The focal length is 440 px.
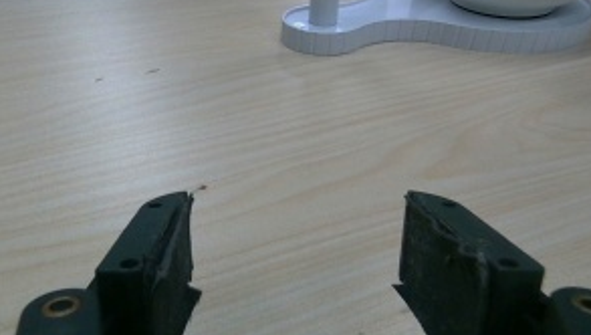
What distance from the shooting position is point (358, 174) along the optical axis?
0.201 meters

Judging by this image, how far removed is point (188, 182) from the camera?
190 mm

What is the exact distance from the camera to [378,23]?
0.314 meters

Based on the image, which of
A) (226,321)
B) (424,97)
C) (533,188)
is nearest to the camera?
(226,321)

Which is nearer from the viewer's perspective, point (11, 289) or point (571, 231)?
point (11, 289)

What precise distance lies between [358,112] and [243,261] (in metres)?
0.122

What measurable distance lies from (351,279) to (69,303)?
0.106 metres

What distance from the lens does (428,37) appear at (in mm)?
324

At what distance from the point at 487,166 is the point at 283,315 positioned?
0.416 feet

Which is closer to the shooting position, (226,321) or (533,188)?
(226,321)

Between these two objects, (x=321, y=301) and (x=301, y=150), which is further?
(x=301, y=150)

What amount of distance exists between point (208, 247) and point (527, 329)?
0.114 m

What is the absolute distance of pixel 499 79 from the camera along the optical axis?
285 millimetres

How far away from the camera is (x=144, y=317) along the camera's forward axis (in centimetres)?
6.8

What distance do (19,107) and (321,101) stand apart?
6.66 inches

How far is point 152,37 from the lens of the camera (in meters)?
0.320

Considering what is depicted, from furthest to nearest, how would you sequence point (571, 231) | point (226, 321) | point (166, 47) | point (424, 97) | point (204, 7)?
1. point (204, 7)
2. point (166, 47)
3. point (424, 97)
4. point (571, 231)
5. point (226, 321)

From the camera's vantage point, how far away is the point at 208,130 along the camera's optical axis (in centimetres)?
22.4

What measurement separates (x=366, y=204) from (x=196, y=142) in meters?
0.088

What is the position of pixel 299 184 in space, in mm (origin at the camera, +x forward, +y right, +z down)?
(193, 1, 8)

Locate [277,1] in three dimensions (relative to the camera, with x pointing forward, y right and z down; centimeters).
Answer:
(39.2, -1.7, -14.6)

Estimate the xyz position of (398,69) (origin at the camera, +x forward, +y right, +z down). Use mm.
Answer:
(289, 65, -62)

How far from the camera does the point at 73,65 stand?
0.277 metres
